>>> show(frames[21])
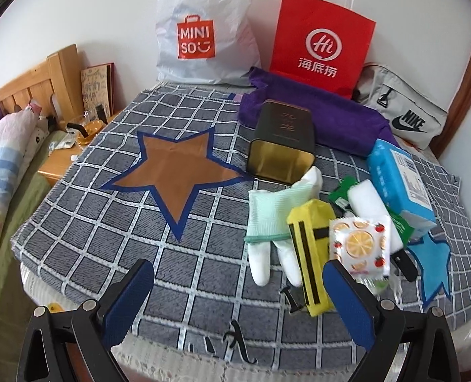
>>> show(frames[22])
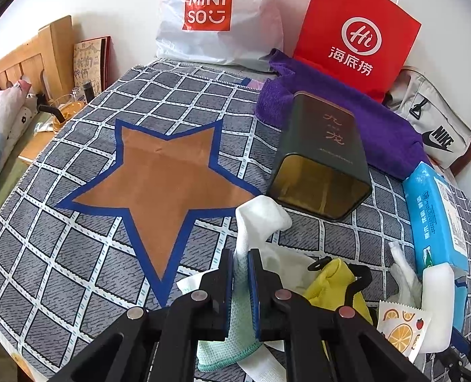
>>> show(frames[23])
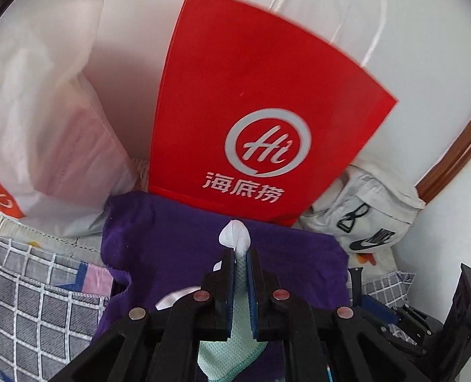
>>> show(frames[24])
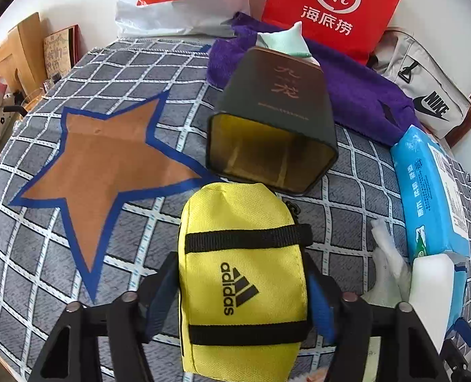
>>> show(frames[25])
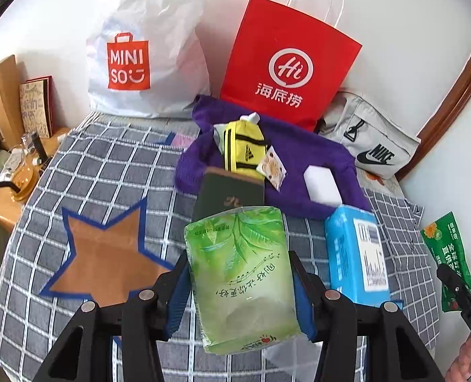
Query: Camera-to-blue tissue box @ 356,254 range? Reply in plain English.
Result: Somewhere near 242 millimetres.
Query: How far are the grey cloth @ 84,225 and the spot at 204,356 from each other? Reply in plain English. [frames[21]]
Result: Estimated: 194 millimetres.
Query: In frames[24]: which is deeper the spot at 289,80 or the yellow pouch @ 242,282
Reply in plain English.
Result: I'd go with the spot at 289,80.
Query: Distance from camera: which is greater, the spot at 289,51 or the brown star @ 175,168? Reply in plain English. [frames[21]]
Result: The spot at 289,51 is the more distant one.
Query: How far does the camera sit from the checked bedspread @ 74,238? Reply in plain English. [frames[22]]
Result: Close to 130 millimetres.
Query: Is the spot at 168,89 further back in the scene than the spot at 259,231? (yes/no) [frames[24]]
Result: yes
